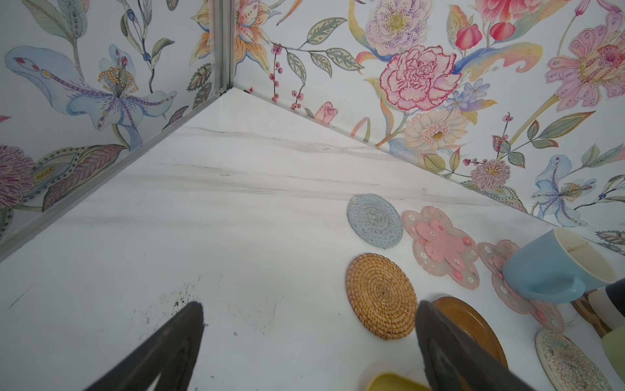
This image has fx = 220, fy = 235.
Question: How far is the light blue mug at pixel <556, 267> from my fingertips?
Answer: 424 millimeters.

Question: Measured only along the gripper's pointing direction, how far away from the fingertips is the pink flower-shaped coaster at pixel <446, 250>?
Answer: 243 millimeters.

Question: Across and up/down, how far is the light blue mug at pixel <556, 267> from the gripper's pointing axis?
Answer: Right: 360 millimeters, down: 148 millimeters.

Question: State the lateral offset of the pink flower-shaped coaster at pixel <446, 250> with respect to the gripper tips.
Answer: Right: 249 millimeters.

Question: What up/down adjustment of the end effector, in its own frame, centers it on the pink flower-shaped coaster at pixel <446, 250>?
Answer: Down: 179 millimeters.

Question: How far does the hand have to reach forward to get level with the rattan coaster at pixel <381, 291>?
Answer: 152 millimeters.

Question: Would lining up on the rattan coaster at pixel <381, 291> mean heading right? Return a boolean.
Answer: True

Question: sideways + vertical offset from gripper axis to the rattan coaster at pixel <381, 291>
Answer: Right: 102 millimeters, down: 167 millimeters.

